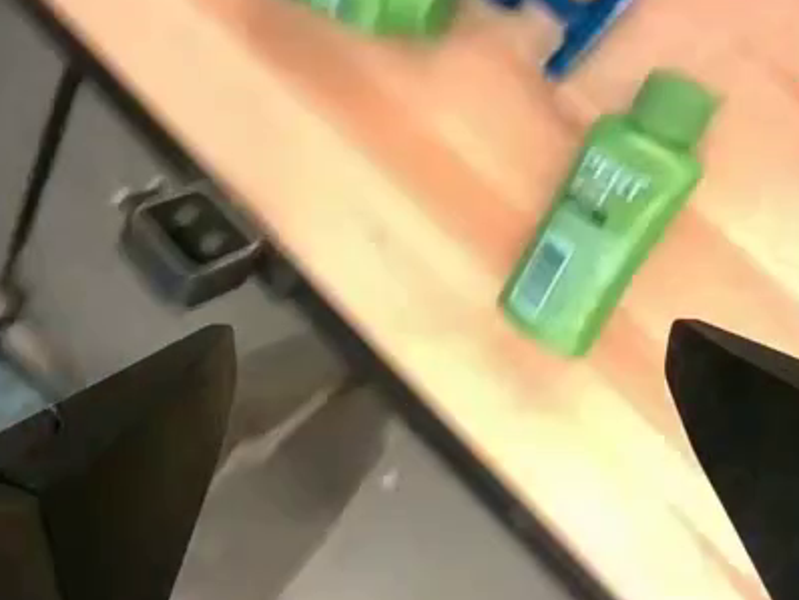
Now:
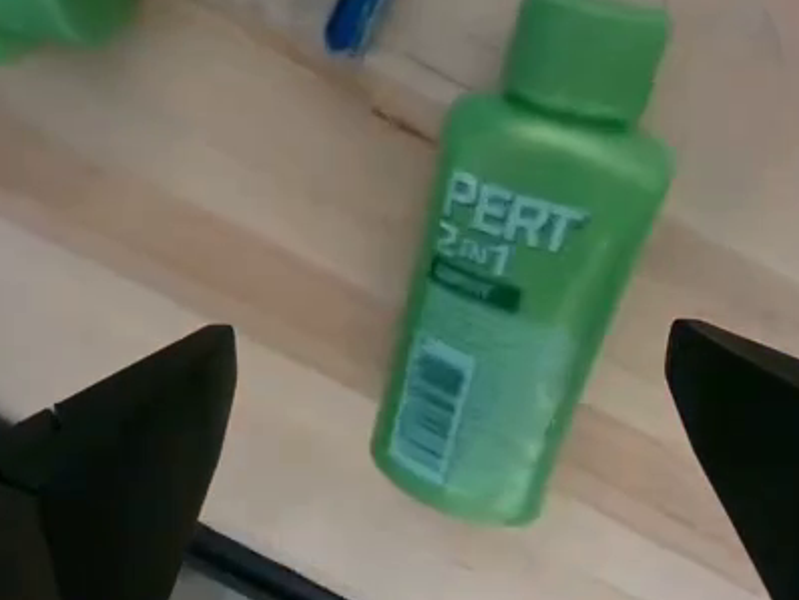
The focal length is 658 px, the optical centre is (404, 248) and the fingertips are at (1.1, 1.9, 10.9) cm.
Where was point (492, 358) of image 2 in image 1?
[583, 249]
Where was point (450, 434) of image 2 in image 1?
[543, 288]
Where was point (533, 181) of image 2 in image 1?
[628, 165]
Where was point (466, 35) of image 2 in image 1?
[616, 85]
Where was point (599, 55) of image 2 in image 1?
[676, 109]
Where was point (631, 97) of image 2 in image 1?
[691, 134]
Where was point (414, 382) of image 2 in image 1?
[536, 258]
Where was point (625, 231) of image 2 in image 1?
[669, 201]
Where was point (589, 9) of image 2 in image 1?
[681, 86]
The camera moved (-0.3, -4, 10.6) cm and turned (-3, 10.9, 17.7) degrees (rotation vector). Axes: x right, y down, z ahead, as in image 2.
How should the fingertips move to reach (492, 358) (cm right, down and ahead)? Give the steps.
Match in image 1: (583, 249)
Lens distortion: small
Without the rotation = (583, 249) rotated by (3, -10.9, -17.7) degrees = (443, 181)
Disparity in y = 181 - 358 = -177 px
Pixels from centre = 181 - 248 = -67 px
Depth = (focal length * move down - pixels from centre * move ahead) / disparity = (658 * (-4) - (-67) * 10.6) / (-177) = (-2632 - (-710.2)) / (-177) = -1921.8 / (-177) = 10.9 cm
Right of the camera = (x - centre x) * depth / focal length = (492 - 404) * 10.9 / 658 = 1.5 cm
Down from the camera = (y - centre y) * depth / focal length = (358 - 248) * 10.9 / 658 = 1.8 cm
Offset = (right, down, depth) - fingertips = (1.5, 1.8, 10.9) - (1.1, 1.9, 10.9) = (0.4, -0.1, 0.0) cm
Between the fingers? yes
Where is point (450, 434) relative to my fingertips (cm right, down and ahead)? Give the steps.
Match in image 1: (543, 288)
Lens distortion: small
Without the rotation = (543, 288) rotated by (3, -10.9, -17.7) degrees = (418, 229)
Disparity in y = 229 - 434 = -205 px
Pixels from centre = 229 - 248 = -19 px
Depth = (focal length * move down - pixels from centre * move ahead) / disparity = (658 * (-4) - (-19) * 10.6) / (-205) = (-2632 - (-201.4)) / (-205) = -2430.6 / (-205) = 11.9 cm
Right of the camera = (x - centre x) * depth / focal length = (450 - 404) * 11.9 / 658 = 0.8 cm
Down from the camera = (y - centre y) * depth / focal length = (434 - 248) * 11.9 / 658 = 3.4 cm
Offset = (right, down, depth) - fingertips = (0.8, 3.4, 11.9) - (1.1, 1.9, 10.9) = (-0.3, 1.5, 1.0) cm
Between the fingers? maybe
